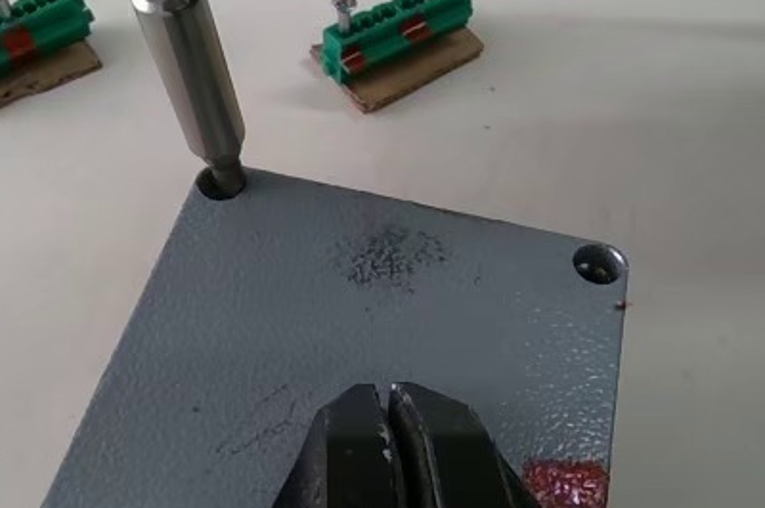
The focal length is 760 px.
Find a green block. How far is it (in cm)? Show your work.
Position in the image: (437, 8)
Opposite edges: (390, 0), (413, 47)
Size in pixels = √((413 - 390)² + (47 - 0)²) = 52 px
Actual size ≈ 1.4 cm
Distance = focal length · actual size / size in pixels = 760 · 1.4 / 52 = 20.5 cm
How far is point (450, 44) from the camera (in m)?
0.22
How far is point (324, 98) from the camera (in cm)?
21.2
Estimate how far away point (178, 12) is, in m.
0.10
